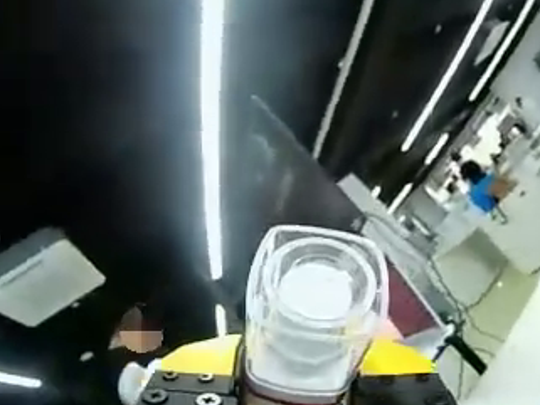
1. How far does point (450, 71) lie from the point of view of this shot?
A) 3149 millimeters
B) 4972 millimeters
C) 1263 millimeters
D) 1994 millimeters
B
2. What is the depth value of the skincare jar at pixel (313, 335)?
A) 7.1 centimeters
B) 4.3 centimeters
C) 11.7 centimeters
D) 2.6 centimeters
A
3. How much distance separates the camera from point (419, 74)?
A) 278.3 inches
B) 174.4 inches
B
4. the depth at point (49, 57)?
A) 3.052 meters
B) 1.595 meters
B
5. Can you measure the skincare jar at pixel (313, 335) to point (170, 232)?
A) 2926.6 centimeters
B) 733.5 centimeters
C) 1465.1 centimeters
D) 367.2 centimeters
D
